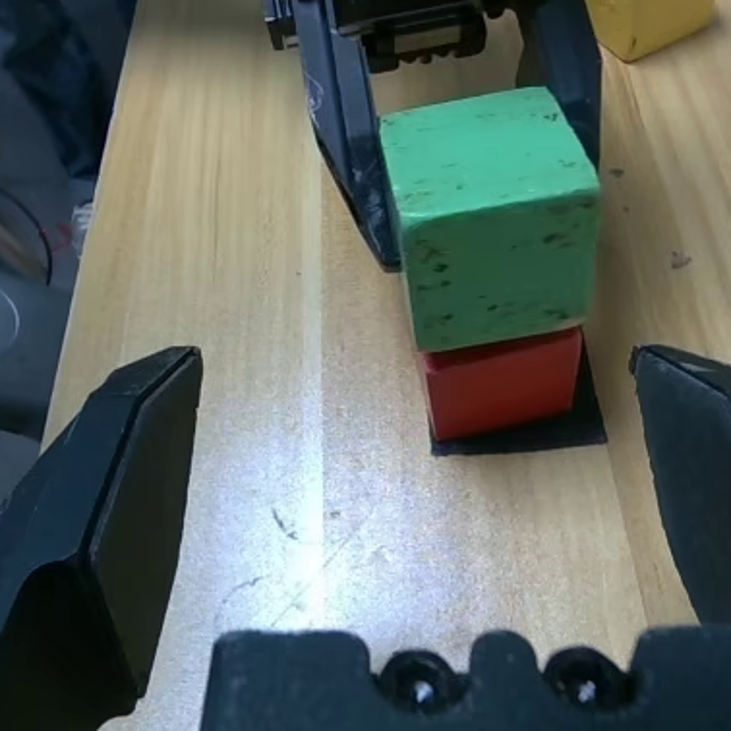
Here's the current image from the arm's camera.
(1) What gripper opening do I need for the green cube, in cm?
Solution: 4 centimeters
